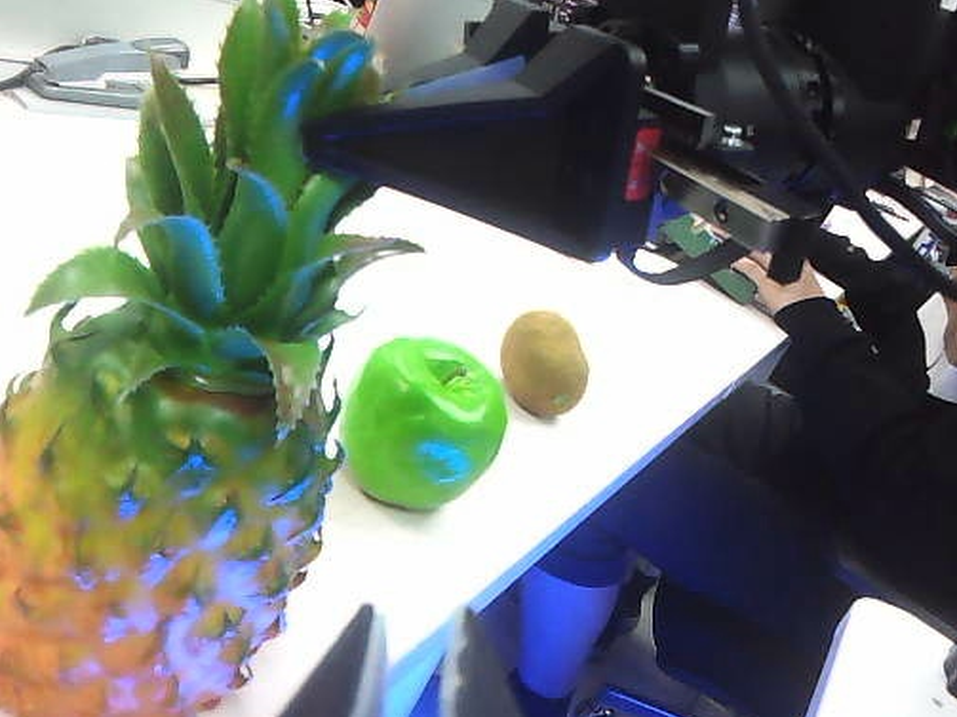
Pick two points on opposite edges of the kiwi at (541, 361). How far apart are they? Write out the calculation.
Actual span: about 6.8 cm
Edges: (523, 314), (562, 413)
Span in the image = sqrt((562 - 523)^2 + (413 - 314)^2) = 106 px
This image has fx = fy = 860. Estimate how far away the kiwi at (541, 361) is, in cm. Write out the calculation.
Depth = focal length * actual span / span in the image = 860 * 6.8 / 106 = 55.2 cm
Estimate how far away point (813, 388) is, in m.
0.934
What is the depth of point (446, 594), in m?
0.377
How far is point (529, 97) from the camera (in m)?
0.213
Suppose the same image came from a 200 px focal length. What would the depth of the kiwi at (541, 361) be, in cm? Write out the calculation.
Depth = focal length * actual span / span in the image = 200 * 6.8 / 106 = 12.8 cm
